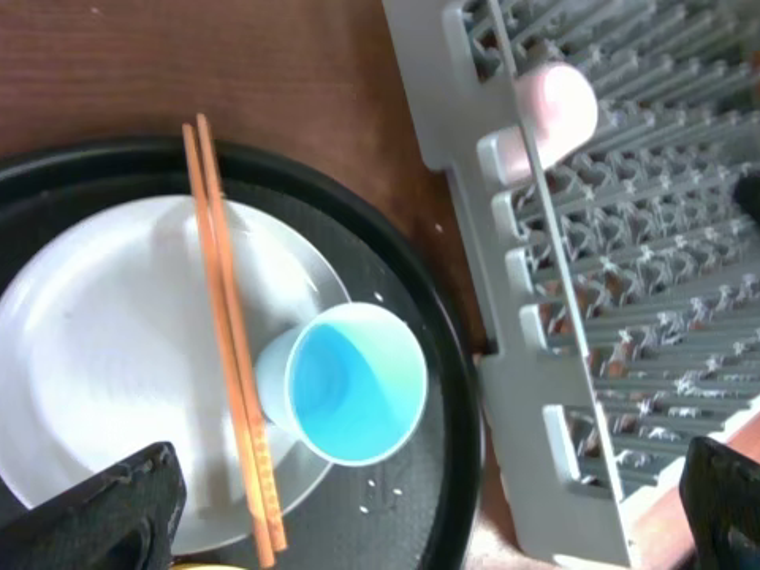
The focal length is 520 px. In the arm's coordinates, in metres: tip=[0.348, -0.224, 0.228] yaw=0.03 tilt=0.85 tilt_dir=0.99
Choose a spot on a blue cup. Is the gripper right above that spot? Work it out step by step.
Blue cup: at (342, 371)
Where the gripper would land: (203, 417)
Offset right in the image ≈ 0.076 m
Offset up in the image ≈ 0.028 m
Image right, in the arm's axes = (cos(yaw), sin(yaw)) = (cos(0.03), sin(0.03)) = (1.000, 0.030)
Image up, in the arm's axes = (-sin(yaw), cos(yaw)) = (-0.030, 1.000)
Move = offset right × image right + offset up × image up = 0.076 × (1.000, 0.030) + 0.028 × (-0.030, 1.000) = (0.075, 0.030) m
Goal = tip + move = (0.348, -0.224) + (0.075, 0.030) = (0.423, -0.194) m
Distance to move = √(0.075² + 0.030²) = 0.081 m
Lined up (within 0.02 m)? 0.081 ≥ 0.02, so no
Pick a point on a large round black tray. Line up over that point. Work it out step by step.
Large round black tray: at (3, 208)
Where the gripper would land: (203, 417)
Offset right in the image ≈ -0.102 m
Offset up in the image ≈ 0.101 m
Image right, in the arm's axes = (cos(yaw), sin(yaw)) = (cos(0.03), sin(0.03)) = (1.000, 0.030)
Image up, in the arm's axes = (-sin(yaw), cos(yaw)) = (-0.030, 1.000)
Move = offset right × image right + offset up × image up = -0.102 × (1.000, 0.030) + 0.101 × (-0.030, 1.000) = (-0.105, 0.098) m
Goal = tip + move = (0.348, -0.224) + (-0.105, 0.098) = (0.243, -0.126) m
Distance to move = √((-0.105)² + 0.098²) = 0.144 m
Already lined up (within 0.02 m)? 0.144 ≥ 0.02, so no
